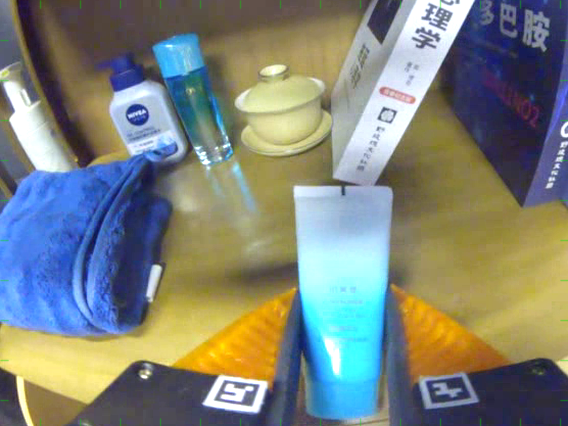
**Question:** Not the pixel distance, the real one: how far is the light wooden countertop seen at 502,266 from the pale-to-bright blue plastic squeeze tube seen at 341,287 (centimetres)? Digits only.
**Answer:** 11.7

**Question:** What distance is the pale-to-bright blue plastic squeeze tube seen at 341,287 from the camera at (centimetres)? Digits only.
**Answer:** 12.7

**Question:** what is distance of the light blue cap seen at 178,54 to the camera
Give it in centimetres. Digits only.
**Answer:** 24.1

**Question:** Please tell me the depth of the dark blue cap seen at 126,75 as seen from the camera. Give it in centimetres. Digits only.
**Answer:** 27.1

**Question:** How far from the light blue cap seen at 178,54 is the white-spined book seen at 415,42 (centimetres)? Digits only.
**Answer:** 19.0

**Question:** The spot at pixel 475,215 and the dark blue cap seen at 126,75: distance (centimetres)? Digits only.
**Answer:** 33.0

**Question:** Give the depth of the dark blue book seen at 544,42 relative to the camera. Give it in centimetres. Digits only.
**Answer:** 12.2

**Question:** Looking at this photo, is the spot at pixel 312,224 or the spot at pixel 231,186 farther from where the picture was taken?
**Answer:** spot at pixel 231,186

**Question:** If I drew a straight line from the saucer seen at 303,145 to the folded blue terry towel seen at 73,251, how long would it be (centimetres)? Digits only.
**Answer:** 21.3

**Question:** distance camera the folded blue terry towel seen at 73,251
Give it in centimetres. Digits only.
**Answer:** 18.2

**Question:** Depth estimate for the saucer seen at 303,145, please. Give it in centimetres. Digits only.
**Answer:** 29.2

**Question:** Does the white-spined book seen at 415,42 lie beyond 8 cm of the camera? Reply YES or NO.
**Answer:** YES

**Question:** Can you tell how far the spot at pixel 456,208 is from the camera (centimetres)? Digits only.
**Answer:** 21.4

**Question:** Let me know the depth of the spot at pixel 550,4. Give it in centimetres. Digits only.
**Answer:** 10.0

